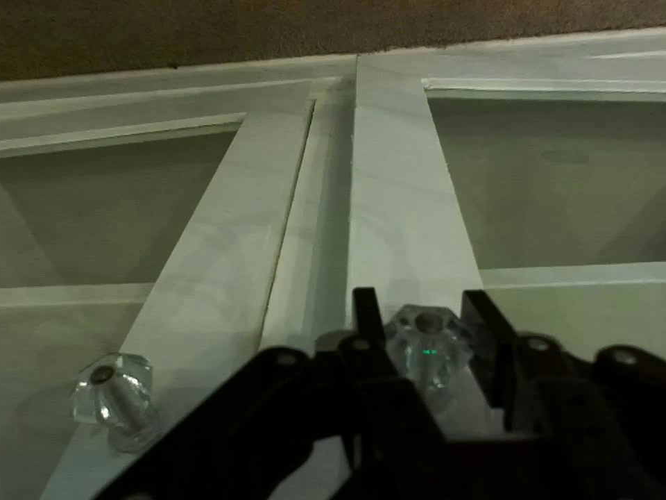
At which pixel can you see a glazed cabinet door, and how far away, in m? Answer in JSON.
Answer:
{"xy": [400, 229], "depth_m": 0.259}

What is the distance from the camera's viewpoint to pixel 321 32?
60.5cm

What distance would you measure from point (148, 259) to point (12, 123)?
0.217m

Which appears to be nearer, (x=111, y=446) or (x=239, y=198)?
(x=111, y=446)

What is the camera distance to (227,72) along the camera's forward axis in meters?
0.615

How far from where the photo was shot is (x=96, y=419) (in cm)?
17.8

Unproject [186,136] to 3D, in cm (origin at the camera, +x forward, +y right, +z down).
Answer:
(51.2, -14.7, -11.4)

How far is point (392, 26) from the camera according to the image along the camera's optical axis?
0.598 m

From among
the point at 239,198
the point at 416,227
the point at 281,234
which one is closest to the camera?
the point at 416,227

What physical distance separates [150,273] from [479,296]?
603 mm

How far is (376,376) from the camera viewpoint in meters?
0.109

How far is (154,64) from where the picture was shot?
25.08 inches

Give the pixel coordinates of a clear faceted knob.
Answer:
(429,351)

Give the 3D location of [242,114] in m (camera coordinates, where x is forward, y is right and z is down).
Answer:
(0.493, -0.088, -0.131)

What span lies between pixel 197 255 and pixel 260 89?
311 mm

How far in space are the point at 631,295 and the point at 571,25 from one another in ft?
1.319

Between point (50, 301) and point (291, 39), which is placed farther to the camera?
point (291, 39)

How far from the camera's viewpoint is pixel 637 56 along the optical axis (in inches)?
21.54

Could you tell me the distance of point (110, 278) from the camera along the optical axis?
2.298 ft
